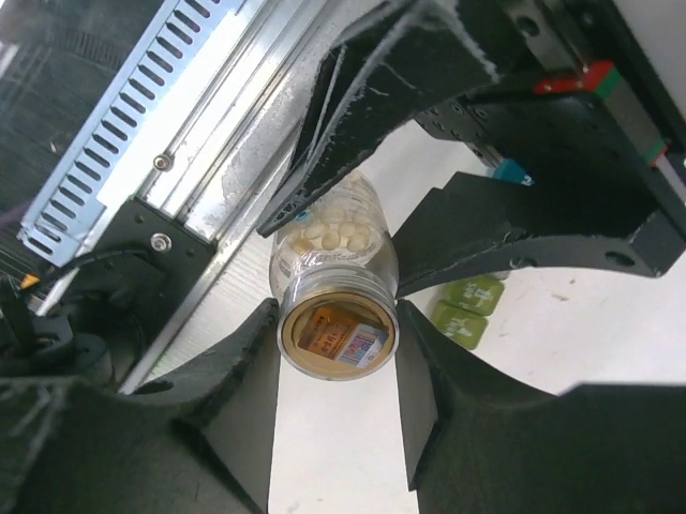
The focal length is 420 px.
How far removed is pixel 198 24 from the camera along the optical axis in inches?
10.51

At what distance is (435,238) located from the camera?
0.169 m

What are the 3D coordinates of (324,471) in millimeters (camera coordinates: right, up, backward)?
(-3, -35, -69)

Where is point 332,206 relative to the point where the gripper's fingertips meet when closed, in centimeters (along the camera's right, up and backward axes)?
(-0.3, 3.8, -1.2)

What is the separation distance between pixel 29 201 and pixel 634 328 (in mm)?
484

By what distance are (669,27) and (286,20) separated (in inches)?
9.60

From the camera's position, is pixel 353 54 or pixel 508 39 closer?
pixel 508 39

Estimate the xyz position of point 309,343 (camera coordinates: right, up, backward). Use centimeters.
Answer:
(-0.9, -2.0, -10.2)

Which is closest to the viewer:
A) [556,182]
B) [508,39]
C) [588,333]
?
[508,39]

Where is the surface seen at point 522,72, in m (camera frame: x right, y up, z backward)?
(0.047, 0.050, -0.110)

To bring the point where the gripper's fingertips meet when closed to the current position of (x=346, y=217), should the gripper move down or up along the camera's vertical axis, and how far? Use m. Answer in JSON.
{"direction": "up", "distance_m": 0.033}

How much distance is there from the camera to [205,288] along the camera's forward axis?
30.6 cm

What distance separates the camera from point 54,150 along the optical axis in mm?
271

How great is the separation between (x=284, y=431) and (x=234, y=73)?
0.917ft

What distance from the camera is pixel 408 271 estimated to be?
169 millimetres

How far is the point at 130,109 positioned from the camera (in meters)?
0.273

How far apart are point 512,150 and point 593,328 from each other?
0.285 meters

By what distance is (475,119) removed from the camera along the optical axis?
13.7 cm

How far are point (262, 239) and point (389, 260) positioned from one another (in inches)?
6.48

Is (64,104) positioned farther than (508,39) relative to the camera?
Yes

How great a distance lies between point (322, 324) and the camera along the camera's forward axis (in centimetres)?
11.6

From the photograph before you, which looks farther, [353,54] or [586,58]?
[353,54]

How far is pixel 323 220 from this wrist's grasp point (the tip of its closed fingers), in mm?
34

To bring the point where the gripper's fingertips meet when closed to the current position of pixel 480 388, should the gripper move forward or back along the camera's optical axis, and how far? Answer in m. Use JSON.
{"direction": "back", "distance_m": 0.074}

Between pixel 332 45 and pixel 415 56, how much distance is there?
0.271 feet

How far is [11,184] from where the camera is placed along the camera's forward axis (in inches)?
10.82

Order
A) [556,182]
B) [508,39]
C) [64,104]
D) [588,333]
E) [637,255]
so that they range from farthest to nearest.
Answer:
[588,333], [64,104], [556,182], [637,255], [508,39]
